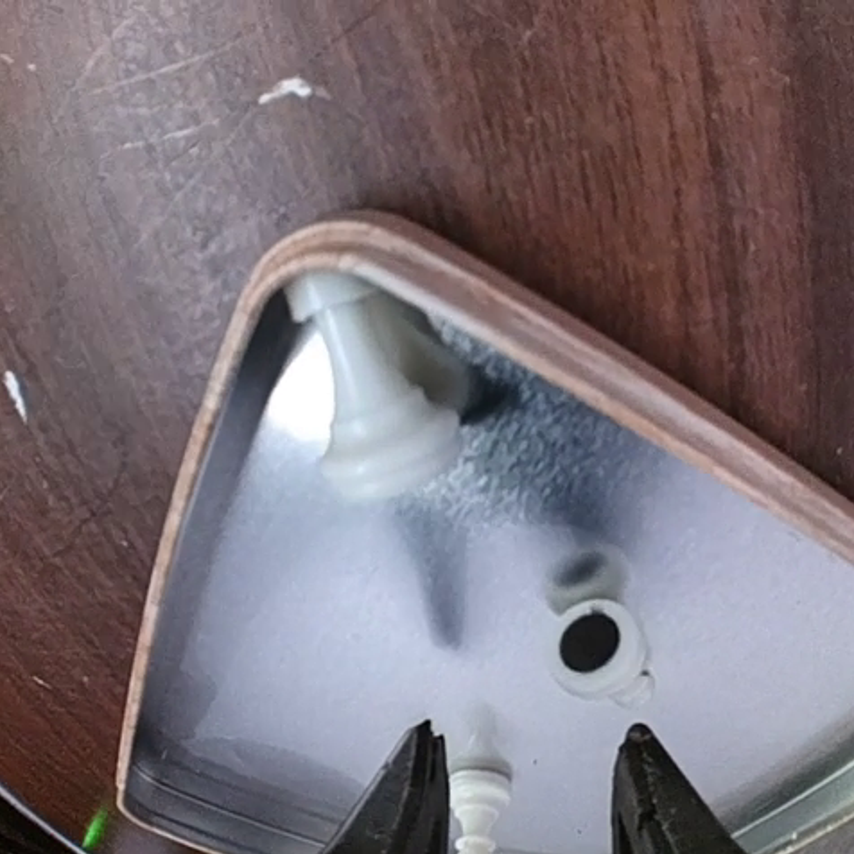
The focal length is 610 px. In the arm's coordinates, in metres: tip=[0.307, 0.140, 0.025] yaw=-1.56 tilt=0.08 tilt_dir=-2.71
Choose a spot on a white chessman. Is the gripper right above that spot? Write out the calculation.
White chessman: pixel (476, 799)
Going straight down, the gripper lands at: (524, 680)
Offset right in the picture ≈ -0.011 m
Offset up in the picture ≈ -0.036 m
Picture right, in the arm's axes = (cos(yaw), sin(yaw)) = (cos(-1.56), sin(-1.56)) = (0.011, -1.000)
Picture up, in the arm's axes = (-sin(yaw), cos(yaw)) = (1.000, 0.011)
Move = offset right × picture right + offset up × picture up = -0.011 × (0.011, -1.000) + (-0.036) × (1.000, 0.011) = (-0.036, 0.011) m
New position = tip + move = (0.307, 0.140) + (-0.036, 0.011) = (0.271, 0.151) m
Length of the move = √((-0.036)² + 0.011²) = 0.038 m
Lined up (within 0.02 m)? 0.038 ≥ 0.02, so no
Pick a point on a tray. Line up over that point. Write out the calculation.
Tray: pixel (652, 409)
Going straight down, the gripper lands at: (524, 680)
Offset right in the picture ≈ 0.015 m
Offset up in the picture ≈ 0.061 m
Picture right, in the arm's axes = (cos(yaw), sin(yaw)) = (cos(-1.56), sin(-1.56)) = (0.011, -1.000)
Picture up, in the arm's axes = (-sin(yaw), cos(yaw)) = (1.000, 0.011)
Move = offset right × picture right + offset up × picture up = 0.015 × (0.011, -1.000) + 0.061 × (1.000, 0.011) = (0.061, -0.014) m
New position = tip + move = (0.307, 0.140) + (0.061, -0.014) = (0.368, 0.126) m
Length of the move = √(0.061² + (-0.014)²) = 0.063 m
Lined up before moving (within 0.02 m)? 0.063 ≥ 0.02, so no
